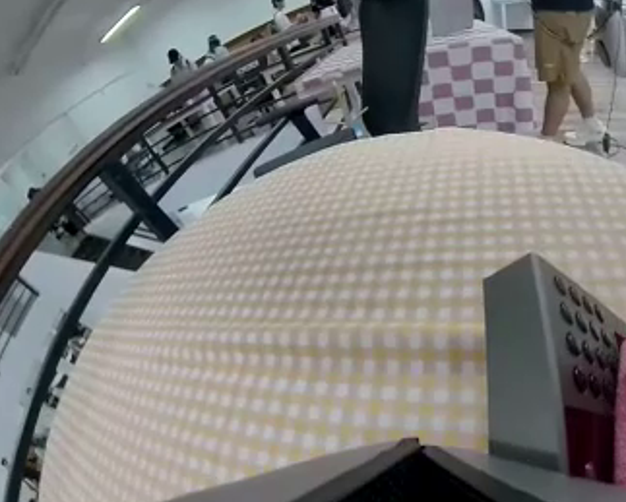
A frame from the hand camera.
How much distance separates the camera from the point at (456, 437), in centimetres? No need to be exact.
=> 15 cm
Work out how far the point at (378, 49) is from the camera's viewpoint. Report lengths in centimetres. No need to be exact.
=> 84 cm
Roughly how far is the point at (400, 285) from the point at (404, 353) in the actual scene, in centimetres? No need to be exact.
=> 7 cm
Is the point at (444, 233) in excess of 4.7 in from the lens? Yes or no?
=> yes
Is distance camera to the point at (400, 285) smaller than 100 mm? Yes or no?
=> no
